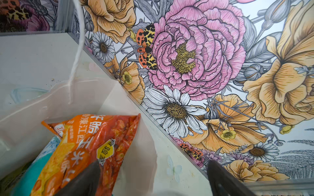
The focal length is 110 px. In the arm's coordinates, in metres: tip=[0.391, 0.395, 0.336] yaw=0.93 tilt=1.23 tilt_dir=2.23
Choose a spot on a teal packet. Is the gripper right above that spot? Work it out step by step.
Teal packet: at (32, 171)
Where the gripper would land: (115, 177)
Gap right in the image ~ -0.086 m
Gap up in the image ~ 0.005 m
Image right, in the arm's axes = (cos(yaw), sin(yaw)) = (cos(0.93), sin(0.93)) = (0.598, 0.802)
Image up, in the arm's axes = (-sin(yaw), cos(yaw)) = (-0.802, 0.598)
Move = gap right * image right + gap up * image up = -0.086 * (0.598, 0.802) + 0.005 * (-0.802, 0.598) = (-0.055, -0.066) m
New position = tip + move = (0.391, 0.395) + (-0.055, -0.066) = (0.336, 0.329) m
Distance to move = sqrt((-0.055)**2 + (-0.066)**2) = 0.086 m
Lined up (within 0.02 m)? 0.086 >= 0.02, so no
